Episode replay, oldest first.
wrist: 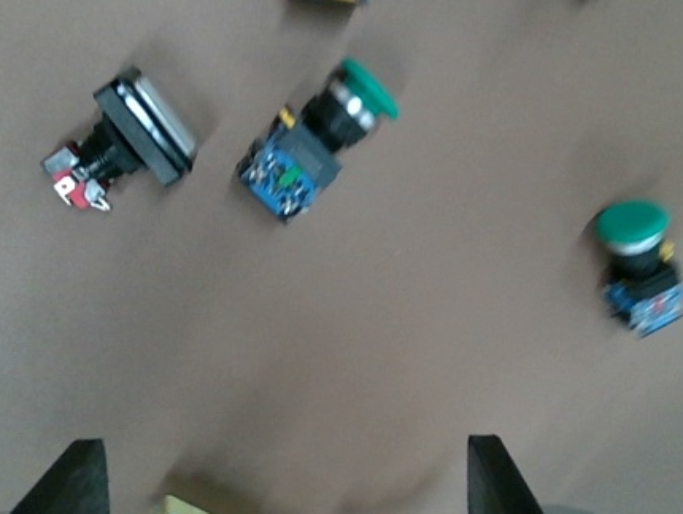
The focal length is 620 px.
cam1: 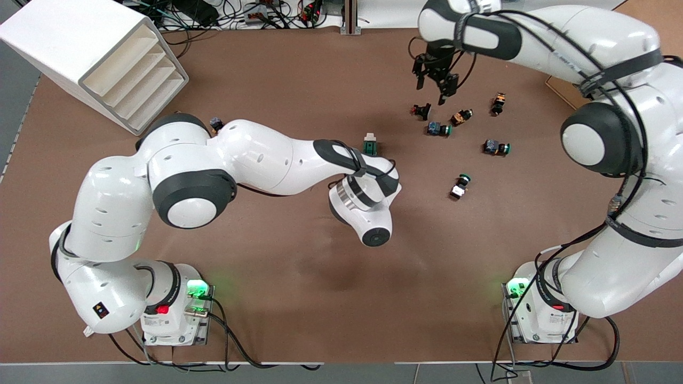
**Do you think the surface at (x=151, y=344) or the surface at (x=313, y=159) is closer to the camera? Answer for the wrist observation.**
surface at (x=313, y=159)

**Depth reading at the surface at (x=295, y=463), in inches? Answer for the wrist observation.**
14.8

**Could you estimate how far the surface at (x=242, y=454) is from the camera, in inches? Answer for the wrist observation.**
14.4

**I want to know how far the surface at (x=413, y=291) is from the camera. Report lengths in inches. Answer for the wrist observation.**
14.0

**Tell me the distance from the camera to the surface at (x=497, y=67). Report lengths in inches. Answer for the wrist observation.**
12.7

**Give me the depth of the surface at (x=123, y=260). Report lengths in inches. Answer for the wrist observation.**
12.1

